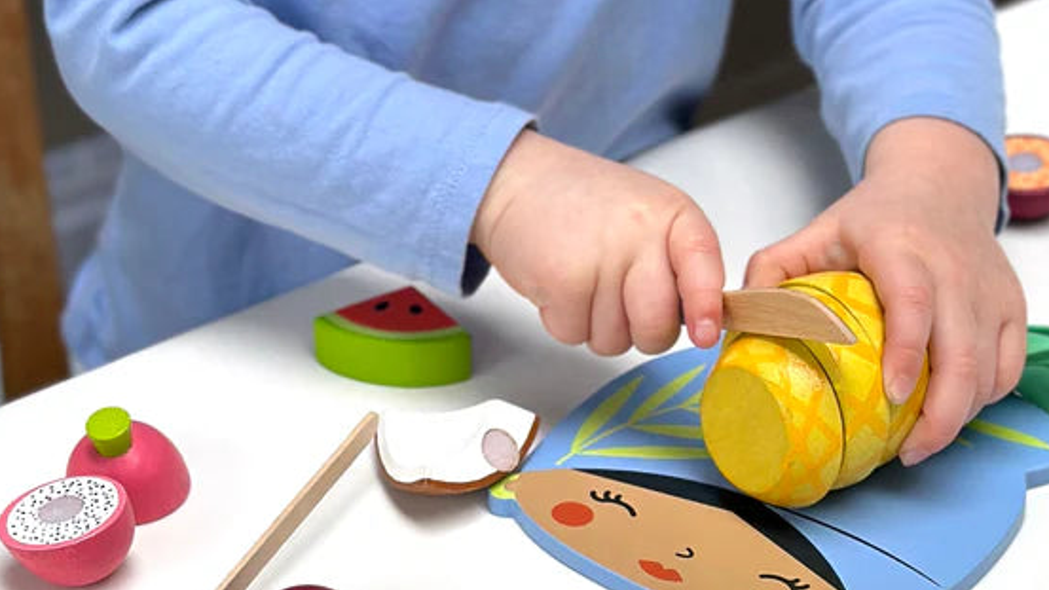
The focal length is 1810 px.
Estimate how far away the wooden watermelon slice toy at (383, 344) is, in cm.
61.7
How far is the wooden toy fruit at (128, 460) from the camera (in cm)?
54.8
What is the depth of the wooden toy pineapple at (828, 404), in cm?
53.9
